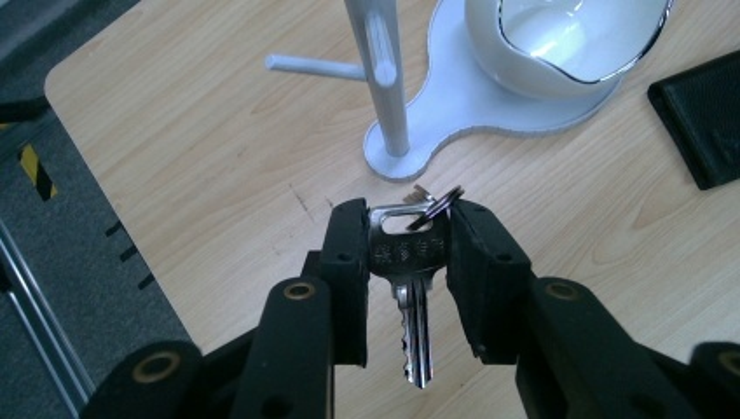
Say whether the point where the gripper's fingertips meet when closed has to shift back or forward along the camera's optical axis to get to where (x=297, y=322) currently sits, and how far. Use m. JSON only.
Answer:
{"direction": "back", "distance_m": 0.050}

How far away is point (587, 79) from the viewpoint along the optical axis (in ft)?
0.906

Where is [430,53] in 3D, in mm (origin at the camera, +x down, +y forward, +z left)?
(-137, 331, -52)

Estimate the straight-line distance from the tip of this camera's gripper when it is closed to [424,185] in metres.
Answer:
0.218

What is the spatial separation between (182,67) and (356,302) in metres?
0.380

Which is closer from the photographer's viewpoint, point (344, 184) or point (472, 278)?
point (472, 278)

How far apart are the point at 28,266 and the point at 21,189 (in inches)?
8.77

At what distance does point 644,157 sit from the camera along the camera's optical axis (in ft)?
1.011

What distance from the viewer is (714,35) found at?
1.040 ft

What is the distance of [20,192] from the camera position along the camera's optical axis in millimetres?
1068

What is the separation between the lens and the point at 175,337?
3.131ft

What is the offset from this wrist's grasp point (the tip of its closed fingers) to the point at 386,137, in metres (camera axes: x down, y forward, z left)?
(-0.060, 0.163, -0.002)

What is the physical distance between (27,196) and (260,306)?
3.785ft

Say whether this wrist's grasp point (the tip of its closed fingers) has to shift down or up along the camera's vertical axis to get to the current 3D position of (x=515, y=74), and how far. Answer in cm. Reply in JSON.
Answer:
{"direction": "up", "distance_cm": 10.2}

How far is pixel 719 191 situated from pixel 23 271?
1.442 m

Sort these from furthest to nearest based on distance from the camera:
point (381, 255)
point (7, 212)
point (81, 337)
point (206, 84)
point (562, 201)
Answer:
1. point (7, 212)
2. point (81, 337)
3. point (206, 84)
4. point (562, 201)
5. point (381, 255)

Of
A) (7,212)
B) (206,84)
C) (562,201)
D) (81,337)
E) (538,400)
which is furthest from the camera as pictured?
(7,212)

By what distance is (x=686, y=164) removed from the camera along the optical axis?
302 millimetres

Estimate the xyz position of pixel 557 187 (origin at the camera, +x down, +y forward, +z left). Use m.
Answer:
(-0.018, 0.313, -0.155)

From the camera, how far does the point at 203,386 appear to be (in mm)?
59

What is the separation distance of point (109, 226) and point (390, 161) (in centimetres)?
101.4

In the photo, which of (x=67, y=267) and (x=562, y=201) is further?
(x=67, y=267)

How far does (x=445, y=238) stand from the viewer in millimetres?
101

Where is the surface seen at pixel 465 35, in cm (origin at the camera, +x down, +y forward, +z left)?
(-15.2, 32.9, -8.3)

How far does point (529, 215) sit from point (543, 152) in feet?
0.181

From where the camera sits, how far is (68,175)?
1.059 metres
